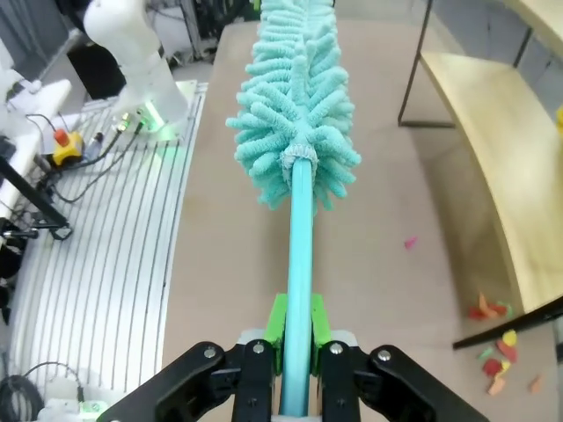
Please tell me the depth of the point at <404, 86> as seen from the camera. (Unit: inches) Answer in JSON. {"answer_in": 21.6}
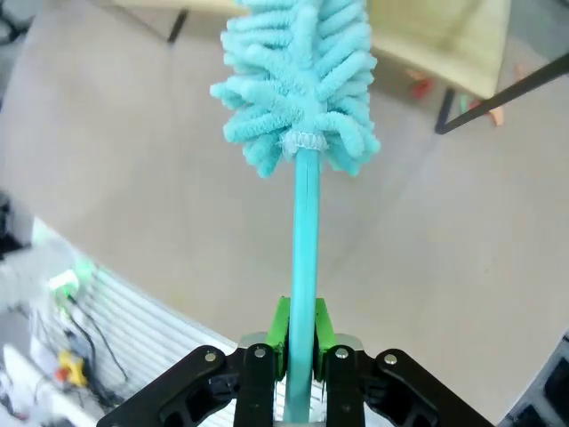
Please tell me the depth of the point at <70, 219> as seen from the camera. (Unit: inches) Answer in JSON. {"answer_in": 21.4}
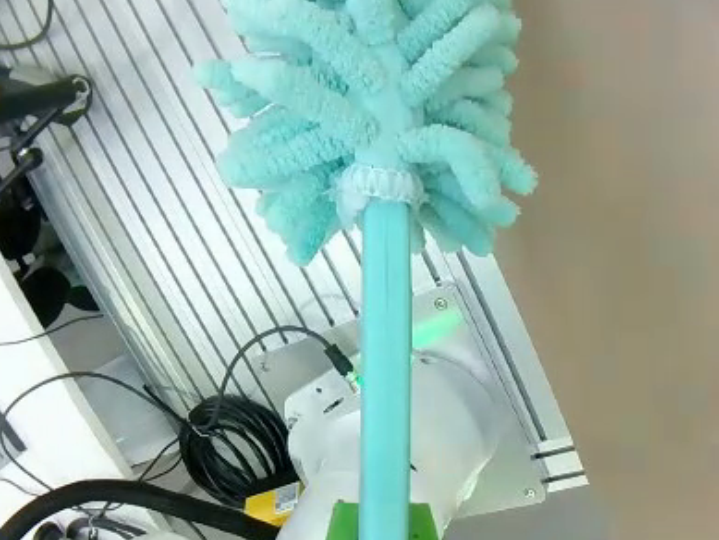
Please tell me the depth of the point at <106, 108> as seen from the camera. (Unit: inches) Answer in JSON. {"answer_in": 26.3}
